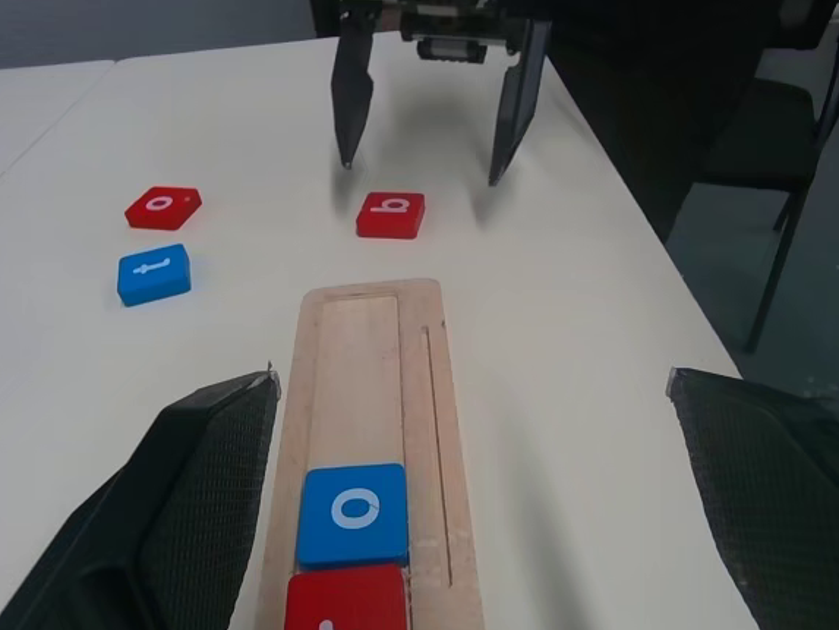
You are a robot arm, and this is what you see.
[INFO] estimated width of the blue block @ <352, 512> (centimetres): 3
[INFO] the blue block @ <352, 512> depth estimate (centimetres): 16
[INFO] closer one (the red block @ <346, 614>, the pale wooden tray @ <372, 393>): red block
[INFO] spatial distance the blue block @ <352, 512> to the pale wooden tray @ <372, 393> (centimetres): 5
